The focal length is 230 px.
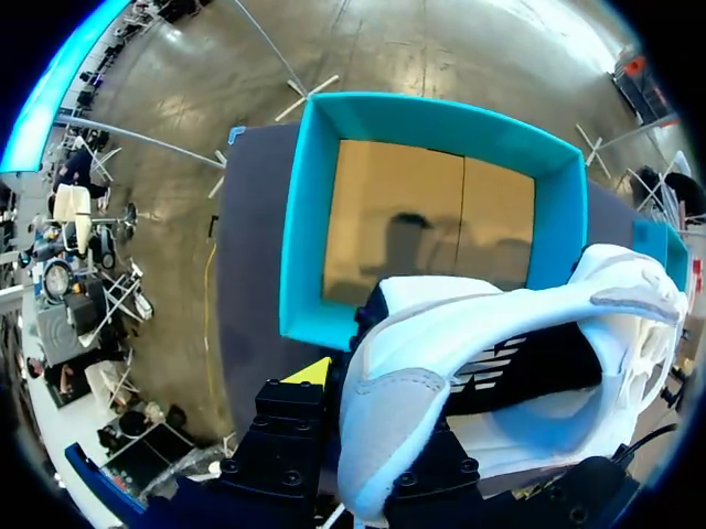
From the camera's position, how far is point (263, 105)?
1.178m

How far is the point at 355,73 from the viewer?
3.451 ft

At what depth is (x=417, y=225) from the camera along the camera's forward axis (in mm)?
348

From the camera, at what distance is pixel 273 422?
69mm

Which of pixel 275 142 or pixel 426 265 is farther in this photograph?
pixel 275 142

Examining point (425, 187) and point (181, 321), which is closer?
point (425, 187)

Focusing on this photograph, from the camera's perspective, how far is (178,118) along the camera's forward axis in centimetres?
132.9

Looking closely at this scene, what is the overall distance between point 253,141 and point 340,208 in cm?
24.2

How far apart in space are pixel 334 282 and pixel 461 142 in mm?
299

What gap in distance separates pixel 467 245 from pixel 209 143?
1.765 meters

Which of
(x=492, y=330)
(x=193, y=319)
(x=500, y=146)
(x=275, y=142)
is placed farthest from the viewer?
(x=193, y=319)

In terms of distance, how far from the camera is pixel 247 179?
39.9cm

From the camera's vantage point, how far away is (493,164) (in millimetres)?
311

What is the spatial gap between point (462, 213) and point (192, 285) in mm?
1712

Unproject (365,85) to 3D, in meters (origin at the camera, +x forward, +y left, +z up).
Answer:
(1.054, -0.088, 1.086)

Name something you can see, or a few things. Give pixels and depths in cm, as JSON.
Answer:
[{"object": "empty box", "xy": [320, 219], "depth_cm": 33.1}]

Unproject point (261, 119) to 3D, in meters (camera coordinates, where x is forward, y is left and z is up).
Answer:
(1.189, 0.567, 0.963)

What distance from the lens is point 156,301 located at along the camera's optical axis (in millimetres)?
1517
